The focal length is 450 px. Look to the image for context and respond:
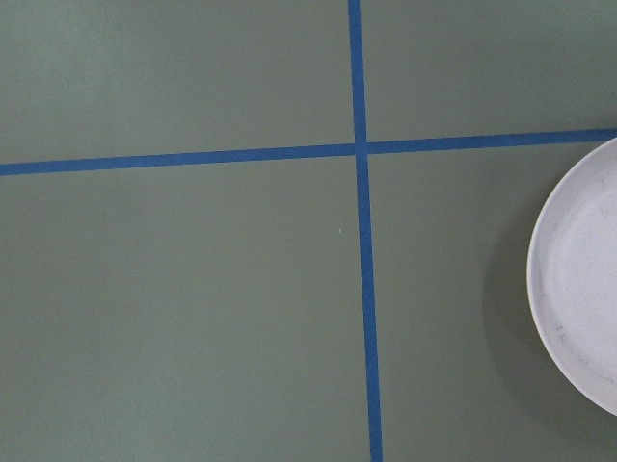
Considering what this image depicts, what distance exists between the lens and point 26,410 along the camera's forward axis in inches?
15.07

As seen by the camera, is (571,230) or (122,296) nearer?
(571,230)

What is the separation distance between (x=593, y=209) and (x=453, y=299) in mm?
130

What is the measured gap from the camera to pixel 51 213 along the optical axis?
385 mm

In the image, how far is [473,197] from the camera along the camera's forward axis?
0.36 m

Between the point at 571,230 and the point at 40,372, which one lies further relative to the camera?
the point at 40,372

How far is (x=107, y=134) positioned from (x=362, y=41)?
0.23 m

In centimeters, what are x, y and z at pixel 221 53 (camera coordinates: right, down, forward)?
(-7.4, -15.3, 37.9)

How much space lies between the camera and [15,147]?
38.8 cm

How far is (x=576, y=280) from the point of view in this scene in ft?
1.16

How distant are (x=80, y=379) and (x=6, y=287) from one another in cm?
10.3

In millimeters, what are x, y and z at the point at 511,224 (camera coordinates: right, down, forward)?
(164, -7, 364)

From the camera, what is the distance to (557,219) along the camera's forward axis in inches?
13.72

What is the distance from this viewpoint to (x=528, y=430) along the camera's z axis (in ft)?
1.18

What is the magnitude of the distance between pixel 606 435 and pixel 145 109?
18.22 inches

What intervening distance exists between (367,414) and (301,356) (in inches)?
2.81

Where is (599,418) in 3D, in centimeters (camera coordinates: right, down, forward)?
(23.1, 14.8, 35.5)

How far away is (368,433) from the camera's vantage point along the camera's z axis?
365mm

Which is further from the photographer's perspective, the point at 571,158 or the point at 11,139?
the point at 11,139

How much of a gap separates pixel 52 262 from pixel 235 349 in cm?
17.5

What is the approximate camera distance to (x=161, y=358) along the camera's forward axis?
377 millimetres
